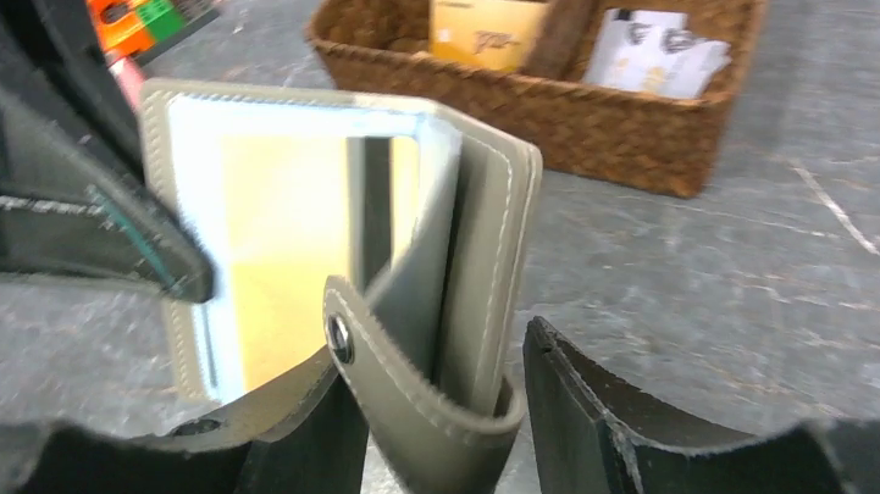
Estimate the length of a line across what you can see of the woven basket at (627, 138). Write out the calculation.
Physical size: about 24.4 cm
Opposite edges: (337, 85), (741, 85)
Apparent size = 741 - 337 = 404 px
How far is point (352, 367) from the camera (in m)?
0.093
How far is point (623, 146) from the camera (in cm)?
29.6
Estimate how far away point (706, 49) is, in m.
0.353
